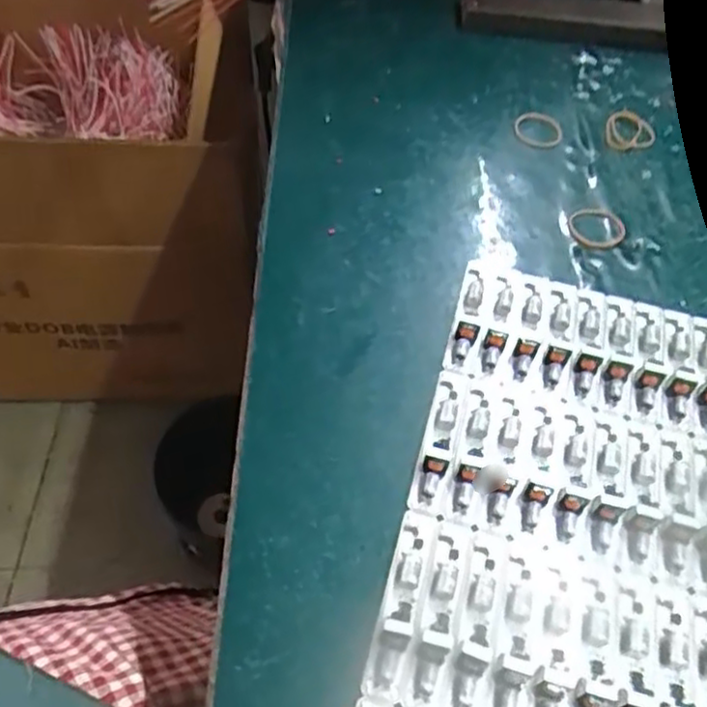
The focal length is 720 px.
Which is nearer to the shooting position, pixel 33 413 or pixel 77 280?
pixel 77 280

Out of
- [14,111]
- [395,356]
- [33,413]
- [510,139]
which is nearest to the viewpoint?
[395,356]

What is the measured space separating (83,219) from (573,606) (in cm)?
70.9

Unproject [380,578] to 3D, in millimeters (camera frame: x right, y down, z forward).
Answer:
(11, 90, 288)

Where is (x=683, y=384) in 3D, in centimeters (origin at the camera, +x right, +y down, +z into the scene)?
(15.6, 1.5, 34.0)

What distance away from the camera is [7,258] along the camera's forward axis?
2.814 ft

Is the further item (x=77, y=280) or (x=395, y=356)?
(x=77, y=280)

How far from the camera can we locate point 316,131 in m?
0.439

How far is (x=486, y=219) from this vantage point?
40.4cm

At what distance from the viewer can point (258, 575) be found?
11.26 inches

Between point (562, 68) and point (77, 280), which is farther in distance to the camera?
point (77, 280)

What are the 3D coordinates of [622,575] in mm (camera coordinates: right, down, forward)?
(110, 91, 293)

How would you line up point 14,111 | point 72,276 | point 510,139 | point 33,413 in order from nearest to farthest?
point 510,139
point 72,276
point 14,111
point 33,413

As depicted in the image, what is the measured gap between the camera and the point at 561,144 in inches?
17.79

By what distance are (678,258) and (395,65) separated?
226 mm

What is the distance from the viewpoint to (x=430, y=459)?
1.013 feet

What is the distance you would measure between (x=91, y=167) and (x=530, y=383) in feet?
1.880

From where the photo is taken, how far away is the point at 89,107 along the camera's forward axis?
3.219ft

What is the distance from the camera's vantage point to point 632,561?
0.296 m

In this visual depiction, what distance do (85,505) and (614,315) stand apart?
3.048 feet

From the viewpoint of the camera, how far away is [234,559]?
28.8 cm

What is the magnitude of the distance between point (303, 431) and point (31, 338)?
2.597 feet

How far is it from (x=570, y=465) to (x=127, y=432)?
0.880m
